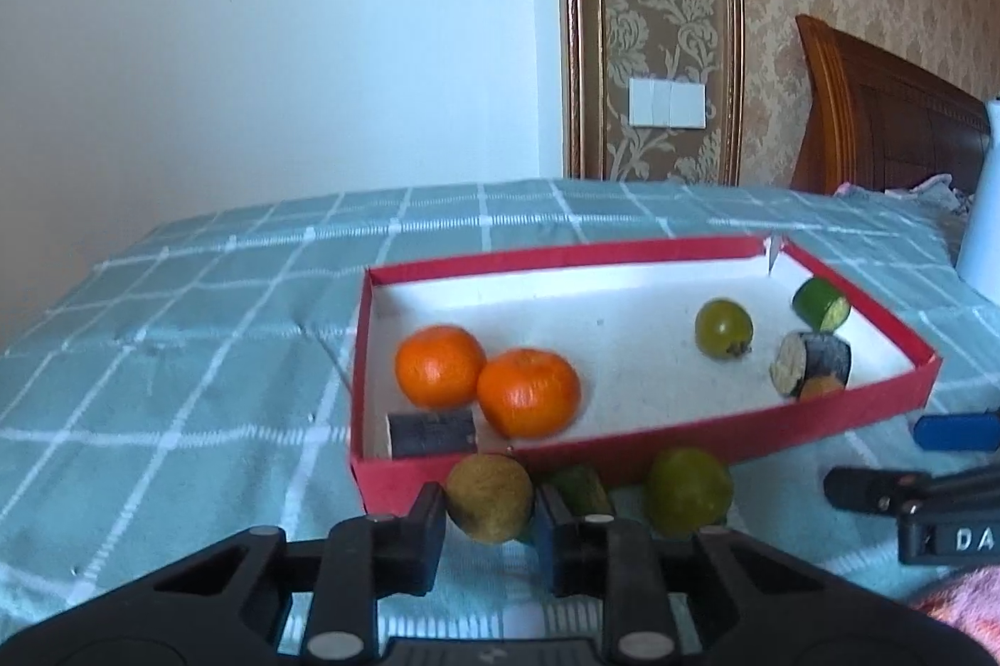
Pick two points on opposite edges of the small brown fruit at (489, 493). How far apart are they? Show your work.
Actual span: about 2.6 cm
Opposite edges: (489, 453), (489, 544)
Span in the image = 544 - 453 = 91 px
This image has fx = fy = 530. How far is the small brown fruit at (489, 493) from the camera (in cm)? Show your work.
Distance from the camera = focal length * actual span / span in the image = 530 * 2.6 / 91 = 15.1 cm
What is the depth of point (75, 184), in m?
0.663
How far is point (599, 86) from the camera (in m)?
0.792
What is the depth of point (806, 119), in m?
1.017
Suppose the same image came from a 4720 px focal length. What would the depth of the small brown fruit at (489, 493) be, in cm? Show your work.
Distance from the camera = focal length * actual span / span in the image = 4720 * 2.6 / 91 = 134.9 cm
